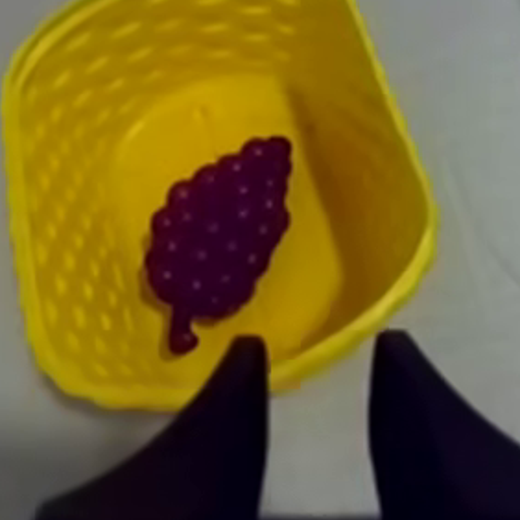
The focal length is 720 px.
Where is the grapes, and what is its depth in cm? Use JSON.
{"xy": [220, 227], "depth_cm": 38.5}
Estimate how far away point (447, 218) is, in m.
0.42
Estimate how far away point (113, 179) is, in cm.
45.1
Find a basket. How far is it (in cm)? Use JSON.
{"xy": [59, 80], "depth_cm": 39.7}
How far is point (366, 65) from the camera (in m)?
0.34
